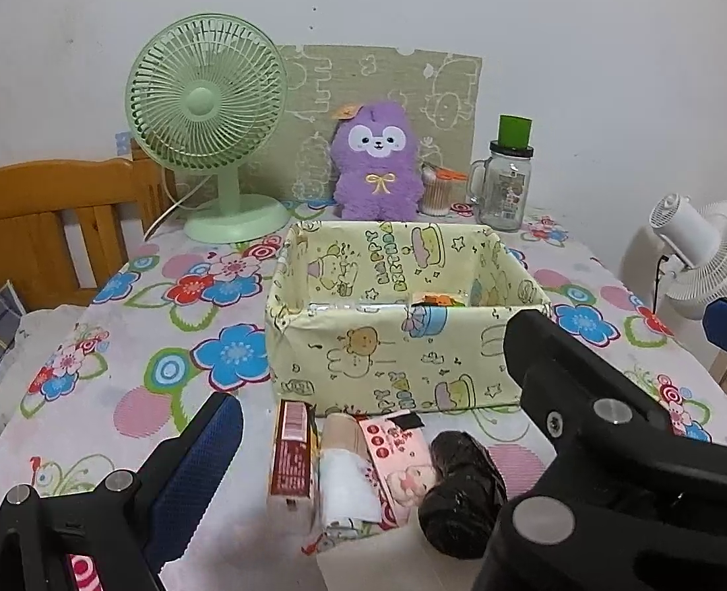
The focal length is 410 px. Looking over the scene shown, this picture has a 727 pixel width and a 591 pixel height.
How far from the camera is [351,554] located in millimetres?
207

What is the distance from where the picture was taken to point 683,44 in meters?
0.558

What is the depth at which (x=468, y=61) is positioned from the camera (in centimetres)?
61.5

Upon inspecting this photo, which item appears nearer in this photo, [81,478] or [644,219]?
[81,478]

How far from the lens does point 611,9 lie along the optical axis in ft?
1.772

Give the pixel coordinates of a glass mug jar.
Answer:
(507, 185)

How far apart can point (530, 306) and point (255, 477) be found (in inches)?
8.72

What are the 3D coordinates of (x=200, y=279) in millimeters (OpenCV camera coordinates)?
(-202, -18, 477)

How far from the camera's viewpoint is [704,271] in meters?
0.618

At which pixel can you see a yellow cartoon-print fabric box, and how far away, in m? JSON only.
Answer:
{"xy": [392, 358], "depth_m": 0.266}

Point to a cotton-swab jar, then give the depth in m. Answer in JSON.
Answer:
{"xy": [438, 195], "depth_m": 0.660}

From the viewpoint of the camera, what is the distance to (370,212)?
0.604 m

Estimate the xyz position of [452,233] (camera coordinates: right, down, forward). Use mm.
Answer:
(86, -60, 382)

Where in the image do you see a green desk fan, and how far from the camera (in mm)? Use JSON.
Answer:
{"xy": [207, 112], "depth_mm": 431}

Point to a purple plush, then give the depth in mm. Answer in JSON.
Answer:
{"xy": [375, 172], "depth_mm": 592}

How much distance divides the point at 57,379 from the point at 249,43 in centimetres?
42.9

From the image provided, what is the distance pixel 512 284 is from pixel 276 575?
27.5 centimetres

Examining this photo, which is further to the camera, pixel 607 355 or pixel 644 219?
pixel 644 219

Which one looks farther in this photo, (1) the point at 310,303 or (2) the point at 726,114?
(2) the point at 726,114

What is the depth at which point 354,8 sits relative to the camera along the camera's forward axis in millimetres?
560

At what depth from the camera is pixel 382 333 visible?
0.835ft

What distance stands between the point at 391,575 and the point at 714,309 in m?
0.213

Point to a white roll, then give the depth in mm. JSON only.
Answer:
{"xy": [342, 480], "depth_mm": 233}
